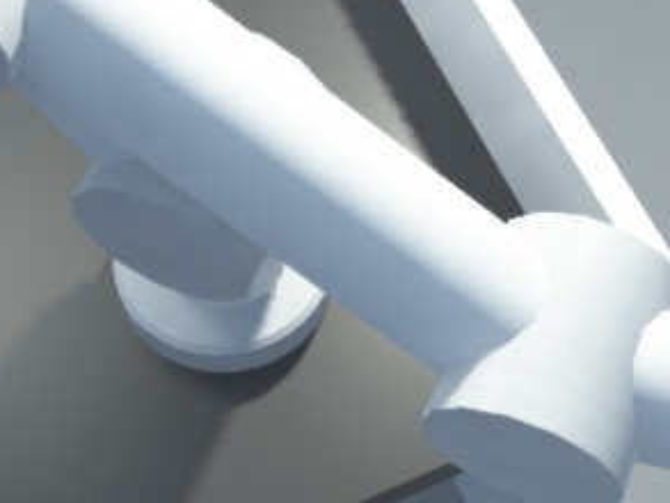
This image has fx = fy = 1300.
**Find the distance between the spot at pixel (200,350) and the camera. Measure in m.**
0.793

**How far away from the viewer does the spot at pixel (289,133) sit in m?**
0.608

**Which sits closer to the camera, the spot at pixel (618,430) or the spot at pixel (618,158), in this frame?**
spot at pixel (618,430)

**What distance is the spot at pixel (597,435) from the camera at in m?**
0.606

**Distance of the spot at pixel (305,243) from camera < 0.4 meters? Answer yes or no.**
No.

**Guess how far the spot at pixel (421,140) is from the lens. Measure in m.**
0.900

